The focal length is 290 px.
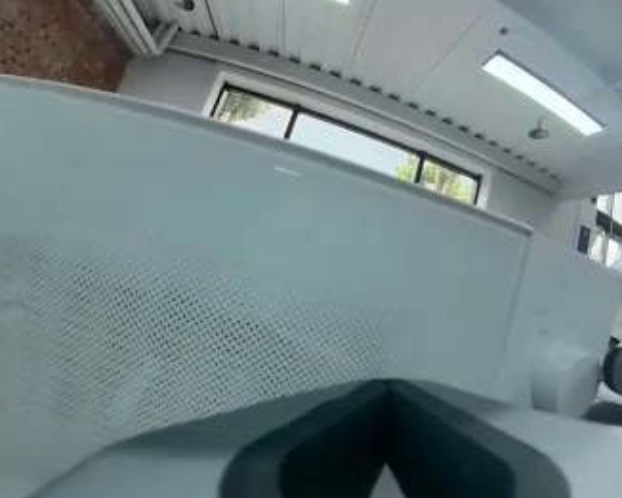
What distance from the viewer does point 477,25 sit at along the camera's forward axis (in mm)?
1486

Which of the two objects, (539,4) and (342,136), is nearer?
(539,4)

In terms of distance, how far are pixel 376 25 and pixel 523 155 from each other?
2.499m

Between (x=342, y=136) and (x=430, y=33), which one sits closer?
(x=430, y=33)

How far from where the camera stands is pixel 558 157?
2.585m

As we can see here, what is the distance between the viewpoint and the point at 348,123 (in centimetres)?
312.4

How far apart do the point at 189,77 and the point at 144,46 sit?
1.816 feet

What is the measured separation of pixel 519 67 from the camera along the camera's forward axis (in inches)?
51.87

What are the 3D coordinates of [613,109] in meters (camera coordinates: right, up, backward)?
(2.495, 1.237, -1.450)

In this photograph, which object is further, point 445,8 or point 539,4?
point 445,8

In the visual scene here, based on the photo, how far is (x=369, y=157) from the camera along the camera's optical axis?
3.162m

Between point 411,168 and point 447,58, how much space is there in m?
1.421

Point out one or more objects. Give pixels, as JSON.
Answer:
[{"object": "meshed door", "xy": [151, 311]}]

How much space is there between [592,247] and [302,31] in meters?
5.126

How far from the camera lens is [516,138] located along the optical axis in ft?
8.613

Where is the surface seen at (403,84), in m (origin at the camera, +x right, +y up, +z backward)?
(0.862, 1.665, -2.545)

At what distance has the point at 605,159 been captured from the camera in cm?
209.6

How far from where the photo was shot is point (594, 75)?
1.146 metres
